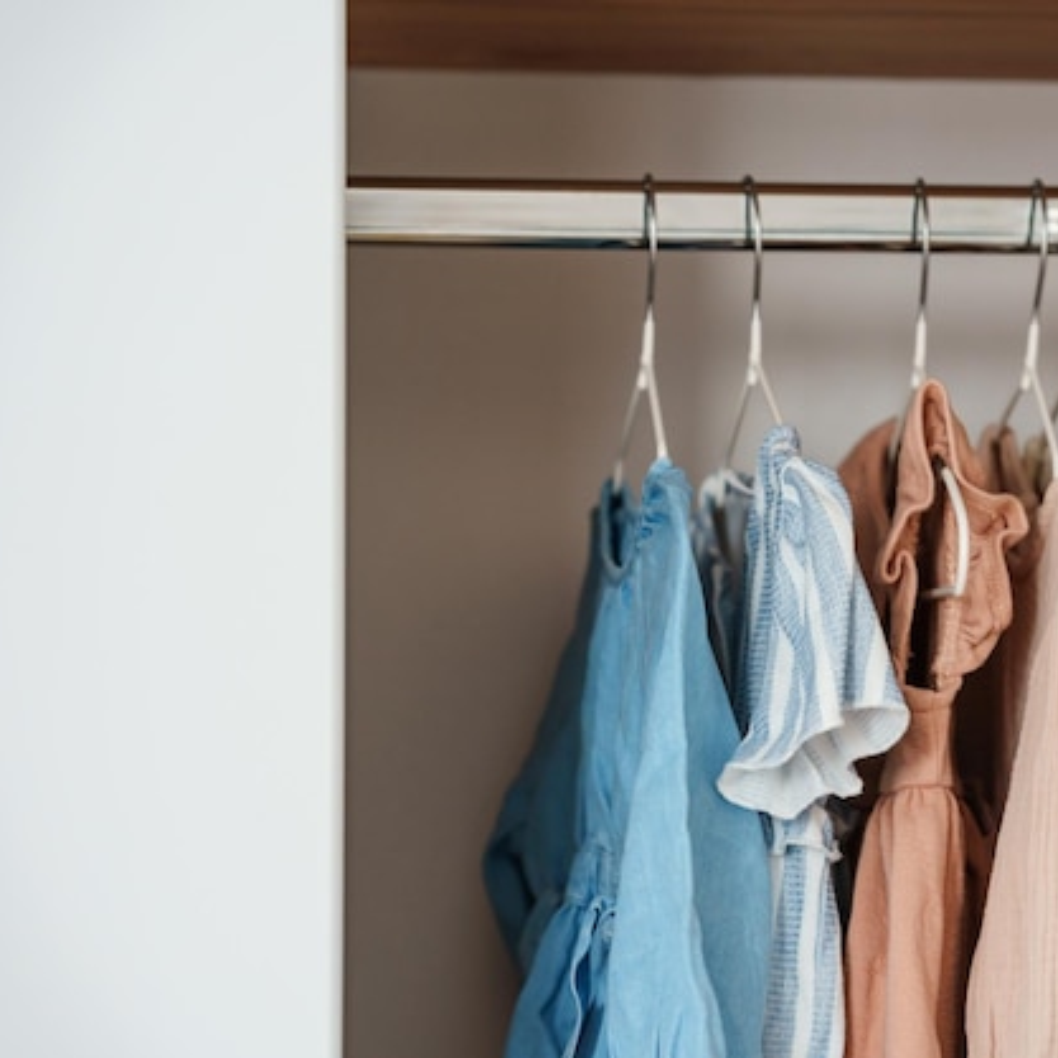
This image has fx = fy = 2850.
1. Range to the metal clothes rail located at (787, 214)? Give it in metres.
Roughly 1.418 m from the viewpoint.
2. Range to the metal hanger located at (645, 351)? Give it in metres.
Roughly 1.425 m from the viewpoint.
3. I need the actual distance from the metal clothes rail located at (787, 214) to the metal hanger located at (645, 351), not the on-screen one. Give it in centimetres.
Somewhere around 9.8 cm.
